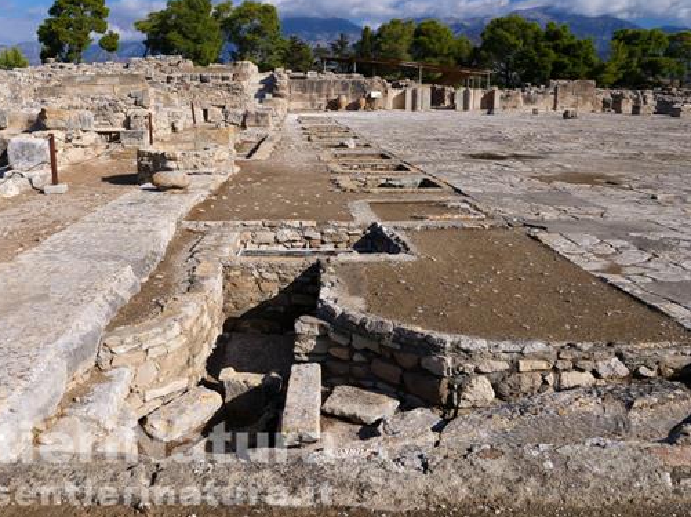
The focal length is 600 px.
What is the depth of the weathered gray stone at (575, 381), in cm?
452.0
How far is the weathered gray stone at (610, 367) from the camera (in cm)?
452.0
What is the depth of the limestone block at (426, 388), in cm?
471.9
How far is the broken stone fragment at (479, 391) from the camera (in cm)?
455.1
